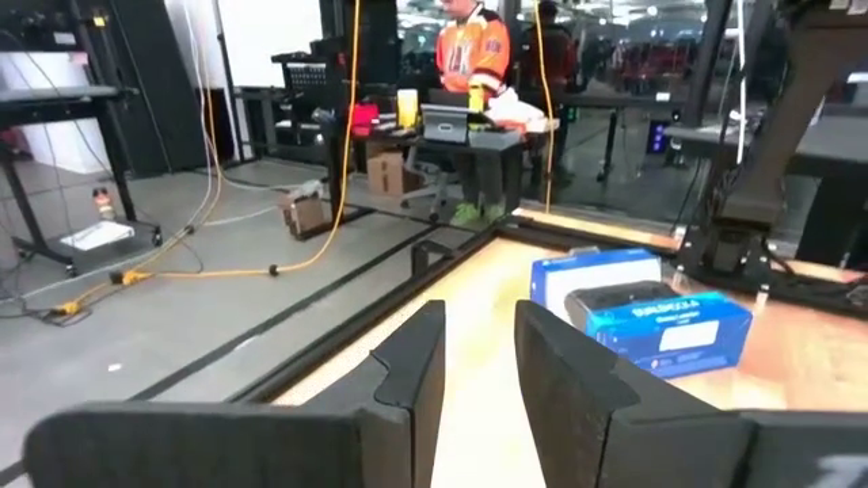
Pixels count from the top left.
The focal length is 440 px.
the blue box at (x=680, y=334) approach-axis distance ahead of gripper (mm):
291
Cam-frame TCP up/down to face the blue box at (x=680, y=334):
down
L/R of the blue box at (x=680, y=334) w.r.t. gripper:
right
